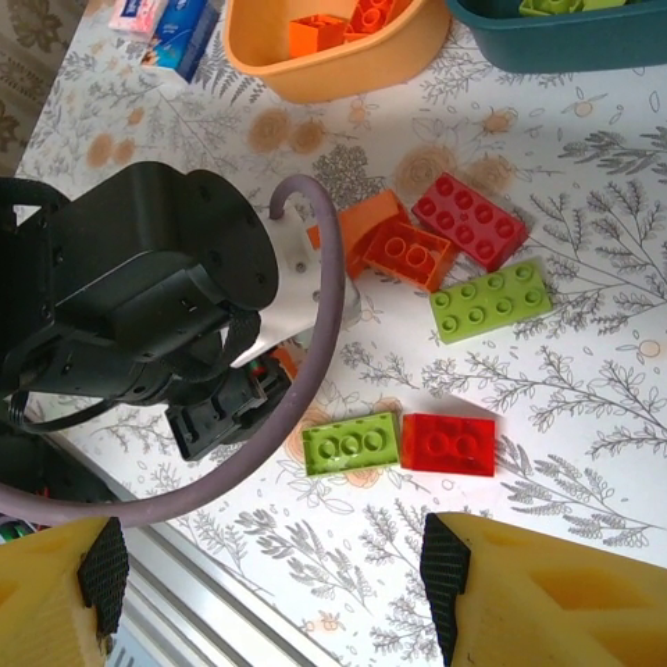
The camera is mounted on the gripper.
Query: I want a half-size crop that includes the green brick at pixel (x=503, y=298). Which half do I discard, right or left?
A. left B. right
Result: A
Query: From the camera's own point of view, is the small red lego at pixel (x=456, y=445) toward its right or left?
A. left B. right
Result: B
